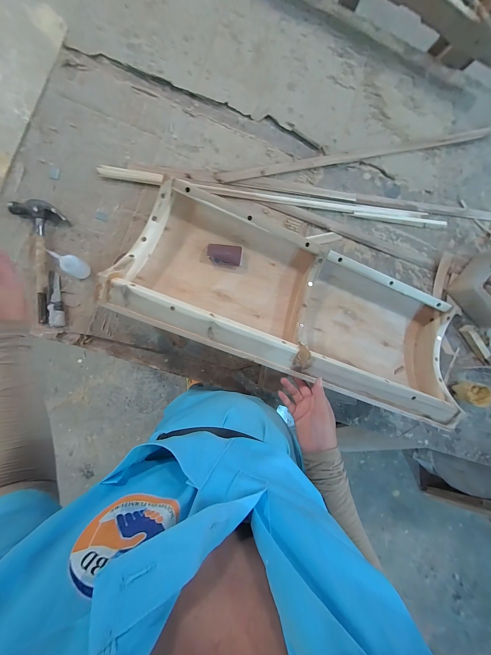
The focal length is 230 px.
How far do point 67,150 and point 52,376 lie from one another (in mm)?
1128

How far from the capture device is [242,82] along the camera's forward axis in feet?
1.793

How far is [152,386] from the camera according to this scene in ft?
4.145

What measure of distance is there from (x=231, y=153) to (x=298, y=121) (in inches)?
7.56

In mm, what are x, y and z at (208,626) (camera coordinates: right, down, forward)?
(-22, 179, 139)

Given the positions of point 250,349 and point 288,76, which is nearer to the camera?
point 250,349

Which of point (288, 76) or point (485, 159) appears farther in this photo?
point (485, 159)

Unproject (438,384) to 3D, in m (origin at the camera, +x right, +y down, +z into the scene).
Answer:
(0.422, 0.124, 0.507)

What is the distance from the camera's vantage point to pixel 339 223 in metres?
0.574

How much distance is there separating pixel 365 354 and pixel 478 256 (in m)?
0.439

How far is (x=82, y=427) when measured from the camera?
1.229 m

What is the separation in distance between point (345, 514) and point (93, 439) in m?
1.340

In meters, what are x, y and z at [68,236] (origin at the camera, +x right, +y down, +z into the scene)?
(-0.361, -0.185, 0.473)

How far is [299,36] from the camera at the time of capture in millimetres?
574

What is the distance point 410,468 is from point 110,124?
7.038ft

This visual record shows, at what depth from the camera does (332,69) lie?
0.587 meters

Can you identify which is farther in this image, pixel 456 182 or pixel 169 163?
pixel 456 182

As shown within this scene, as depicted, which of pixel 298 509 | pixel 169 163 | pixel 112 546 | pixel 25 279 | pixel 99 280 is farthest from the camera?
pixel 169 163

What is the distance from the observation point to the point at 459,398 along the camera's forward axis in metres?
0.585

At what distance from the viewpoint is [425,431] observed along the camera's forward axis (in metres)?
0.592

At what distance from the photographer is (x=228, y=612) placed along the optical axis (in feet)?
0.483

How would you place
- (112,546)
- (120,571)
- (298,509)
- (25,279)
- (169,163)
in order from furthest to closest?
1. (169,163)
2. (25,279)
3. (298,509)
4. (112,546)
5. (120,571)

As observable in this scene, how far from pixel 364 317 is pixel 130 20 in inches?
33.58
